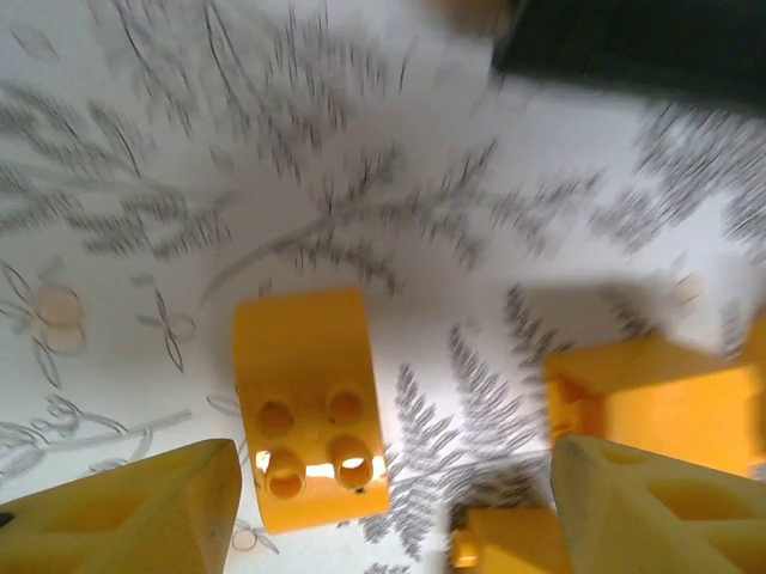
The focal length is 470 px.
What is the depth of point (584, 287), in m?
0.14
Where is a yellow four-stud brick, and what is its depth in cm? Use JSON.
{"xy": [314, 407], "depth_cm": 10.4}
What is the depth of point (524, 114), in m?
0.12
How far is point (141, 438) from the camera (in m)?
0.12
